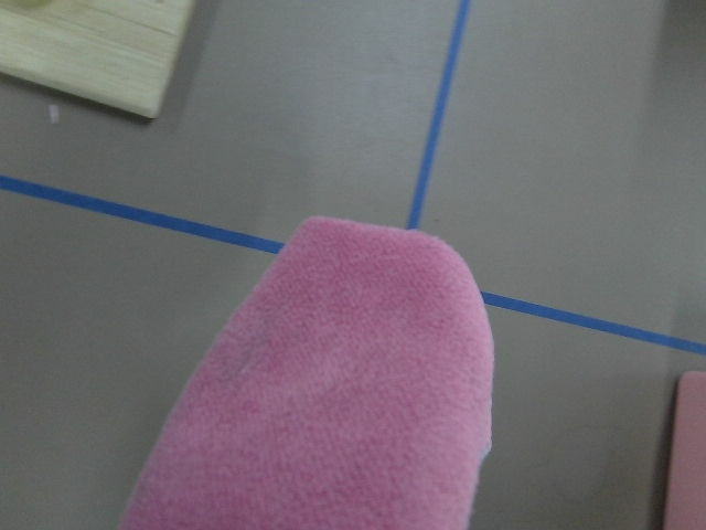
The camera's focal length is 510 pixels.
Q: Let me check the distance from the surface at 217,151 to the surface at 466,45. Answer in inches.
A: 9.6 in
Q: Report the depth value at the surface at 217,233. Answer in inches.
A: 16.2 in
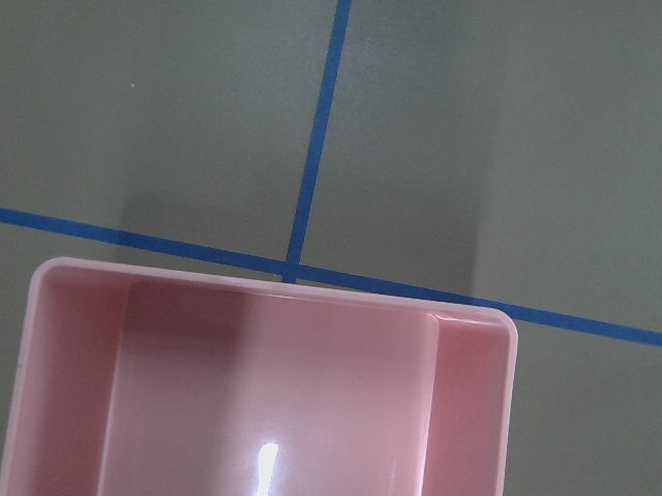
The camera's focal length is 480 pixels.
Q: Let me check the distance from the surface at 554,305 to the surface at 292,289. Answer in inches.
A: 8.5 in
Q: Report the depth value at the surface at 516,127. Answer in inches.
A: 14.1 in
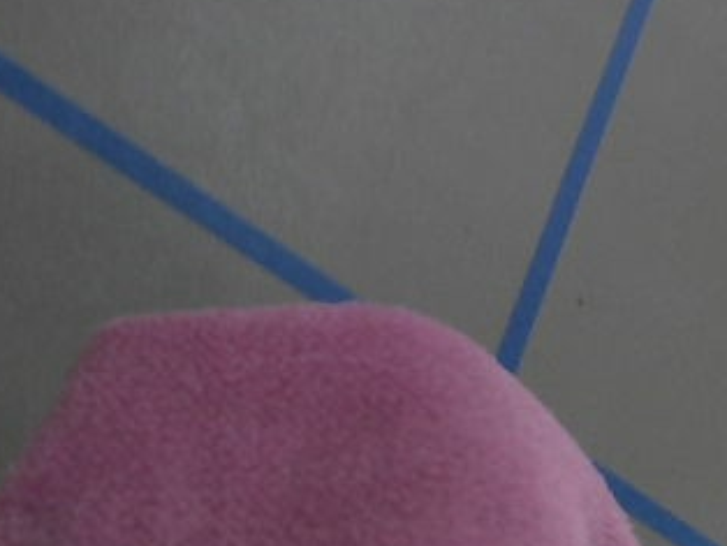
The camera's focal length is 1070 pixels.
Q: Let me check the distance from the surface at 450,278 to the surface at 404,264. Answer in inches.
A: 0.7 in
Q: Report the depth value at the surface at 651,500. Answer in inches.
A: 15.1 in
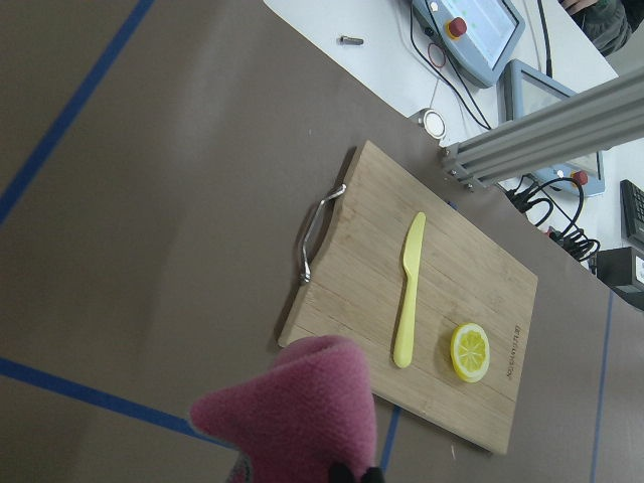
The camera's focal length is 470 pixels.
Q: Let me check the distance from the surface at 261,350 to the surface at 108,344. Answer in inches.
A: 4.9 in
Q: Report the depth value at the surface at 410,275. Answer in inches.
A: 19.7 in
